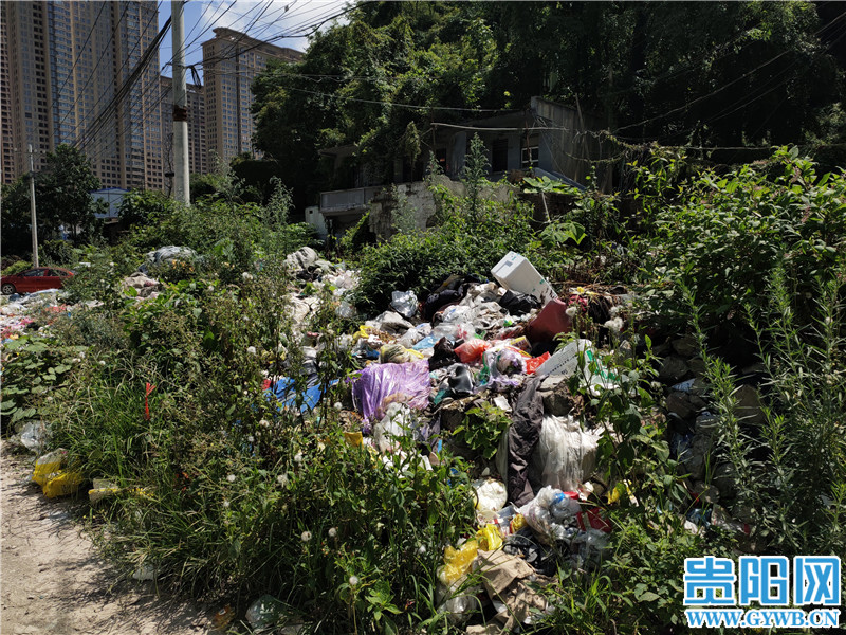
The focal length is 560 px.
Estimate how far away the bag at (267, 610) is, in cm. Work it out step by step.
Endpoints: (246, 612), (282, 612)
Real size ≈ 16.1 cm
Apparent size = 282 - 246 = 36 px
Distance from the camera = focal length × real size / apparent size = 560 × 16.1 / 36 = 250.4 cm
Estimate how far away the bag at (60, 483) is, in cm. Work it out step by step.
Endpoints: (41, 488), (83, 479)
Real size ≈ 29.4 cm
Apparent size = √((83 - 41)² + (488 - 479)²) = 43 px
Distance from the camera = focal length × real size / apparent size = 560 × 29.4 / 43 = 382.9 cm
